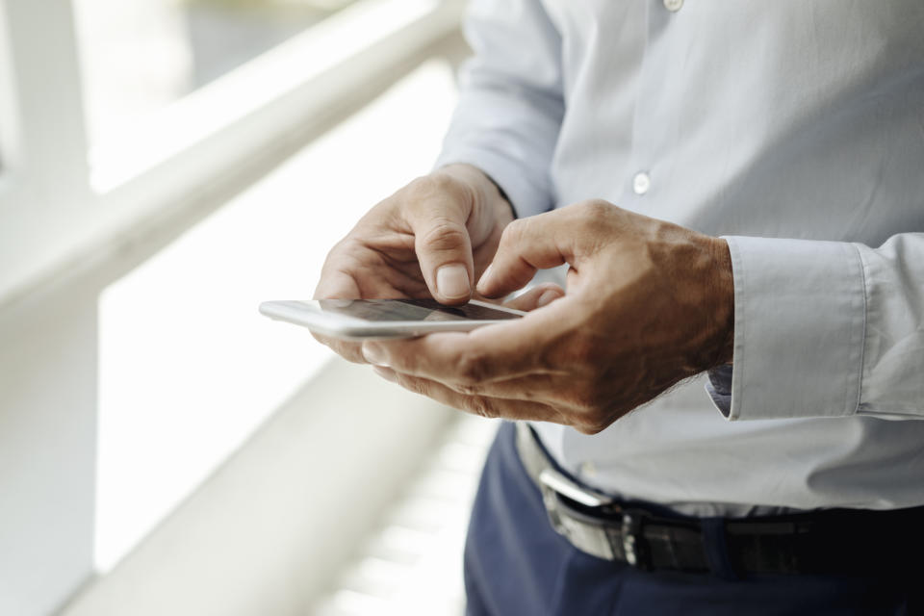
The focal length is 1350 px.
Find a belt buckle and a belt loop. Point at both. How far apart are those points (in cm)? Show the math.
Belt buckle: pixel (574, 489), depth ≈ 79.1 cm
Belt loop: pixel (717, 549), depth ≈ 73.9 cm
Difference in the image plane ≈ 7.8 cm
Depth difference = 79.1 - 73.9 = 5.2 cm
Distance = √(difference in the image plane² + depth difference²) = √(7.8² + 5.2²) = 9.4 cm
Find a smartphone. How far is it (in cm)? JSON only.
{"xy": [385, 317], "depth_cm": 64.2}
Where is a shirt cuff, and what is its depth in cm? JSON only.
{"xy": [797, 329], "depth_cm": 64.4}
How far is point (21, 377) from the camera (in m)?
0.982
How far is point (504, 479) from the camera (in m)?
0.890
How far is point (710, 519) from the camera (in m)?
0.738
